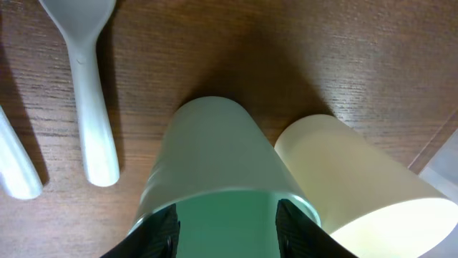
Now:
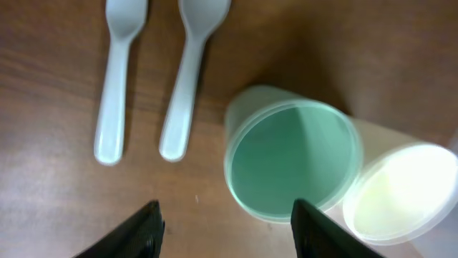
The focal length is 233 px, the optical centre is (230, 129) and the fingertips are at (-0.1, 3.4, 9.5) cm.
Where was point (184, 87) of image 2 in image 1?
[93, 112]
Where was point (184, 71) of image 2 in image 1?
[84, 92]
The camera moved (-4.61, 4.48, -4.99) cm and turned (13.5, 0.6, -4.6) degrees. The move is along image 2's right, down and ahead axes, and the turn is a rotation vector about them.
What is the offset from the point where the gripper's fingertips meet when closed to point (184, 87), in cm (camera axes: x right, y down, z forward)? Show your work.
Match in image 1: (93, 112)
Lens distortion: small
With the camera's turn undone = (93, 112) rotated by (-13.5, -0.6, 4.6) degrees = (89, 156)
Shift in x = 89 - 184 = -95 px
Pixels from centre = 89 - 230 = -141 px
Depth = (focal length * move right - pixels from centre * move ahead) / shift = (233 * (-4.61) - (-141) * (-4.99)) / (-95) = (-1074.13 - 703.59) / (-95) = -1777.72 / (-95) = 18.7 cm
Right of the camera = (x - centre x) * depth / focal length = (184 - 230) * 18.7 / 233 = -3.7 cm
Down from the camera = (y - centre y) * depth / focal length = (87 - 129) * 18.7 / 233 = -3.4 cm
Offset = (right, down, depth) - fingertips = (-3.7, -3.4, 18.7) - (-0.1, 3.4, 9.5) = (-3.6, -6.8, 9.2) cm
Between the fingers? no
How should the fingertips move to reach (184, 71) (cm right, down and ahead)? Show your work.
Match in image 1: (84, 92)
Lens distortion: small
With the camera's turn undone = (84, 92) rotated by (-13.5, -0.6, 4.6) degrees = (84, 136)
Shift in x = 84 - 184 = -100 px
Pixels from centre = 84 - 230 = -146 px
Depth = (focal length * move right - pixels from centre * move ahead) / shift = (233 * (-4.61) - (-146) * (-4.99)) / (-100) = (-1074.13 - 728.54) / (-100) = -1802.67 / (-100) = 18.0 cm
Right of the camera = (x - centre x) * depth / focal length = (184 - 230) * 18.0 / 233 = -3.6 cm
Down from the camera = (y - centre y) * depth / focal length = (71 - 129) * 18.0 / 233 = -4.5 cm
Offset = (right, down, depth) - fingertips = (-3.6, -4.5, 18.0) - (-0.1, 3.4, 9.5) = (-3.5, -7.9, 8.5) cm
Between the fingers? no
